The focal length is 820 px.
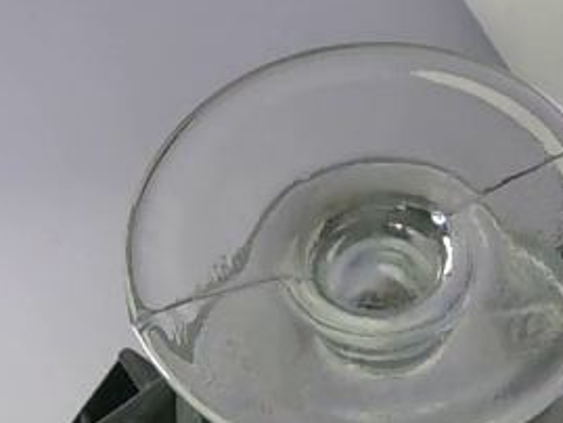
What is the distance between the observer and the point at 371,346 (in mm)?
96

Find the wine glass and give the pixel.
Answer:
[375,266]

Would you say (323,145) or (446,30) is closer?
(323,145)

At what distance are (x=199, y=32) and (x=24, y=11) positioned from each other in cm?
17.4

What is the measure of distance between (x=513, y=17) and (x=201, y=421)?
43.2 cm

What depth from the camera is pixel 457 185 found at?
4.00 inches

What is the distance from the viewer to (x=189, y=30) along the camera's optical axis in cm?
88.0

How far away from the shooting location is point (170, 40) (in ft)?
2.903

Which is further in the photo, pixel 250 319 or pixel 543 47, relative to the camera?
pixel 543 47

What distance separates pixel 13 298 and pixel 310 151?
0.934 meters

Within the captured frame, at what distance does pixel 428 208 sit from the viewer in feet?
0.333

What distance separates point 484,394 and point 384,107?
0.040 metres

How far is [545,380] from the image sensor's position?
0.294ft

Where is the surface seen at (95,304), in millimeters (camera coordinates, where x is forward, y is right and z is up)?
(978, -206, -107)

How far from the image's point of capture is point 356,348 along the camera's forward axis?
0.314ft

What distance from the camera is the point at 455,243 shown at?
3.89 inches

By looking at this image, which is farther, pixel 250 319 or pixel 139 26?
pixel 139 26

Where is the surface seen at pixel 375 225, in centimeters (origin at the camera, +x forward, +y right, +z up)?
(10.2, 1.2, -0.2)
